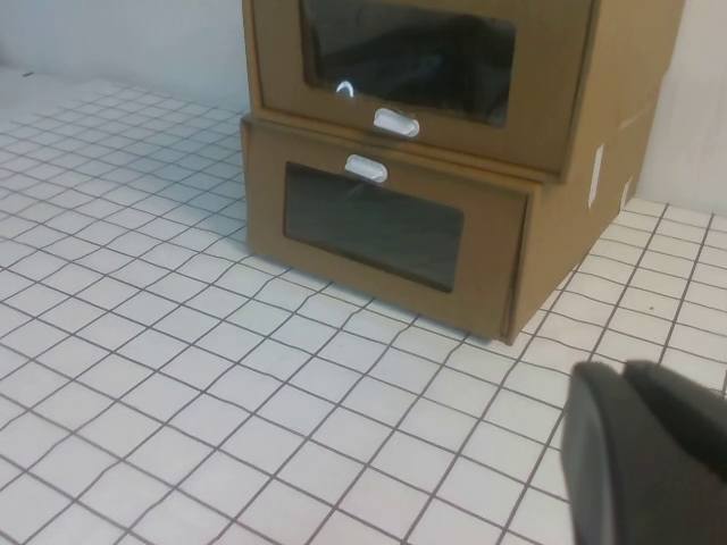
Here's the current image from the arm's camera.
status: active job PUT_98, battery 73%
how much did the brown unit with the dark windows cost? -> can't tell from a photo
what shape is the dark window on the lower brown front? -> It's a rectangle with rounded corners.
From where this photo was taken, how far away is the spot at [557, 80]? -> 455 millimetres
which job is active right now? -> The active job is PUT_98.
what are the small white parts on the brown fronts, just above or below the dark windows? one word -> handles
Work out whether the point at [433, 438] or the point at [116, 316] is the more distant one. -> The point at [116, 316]
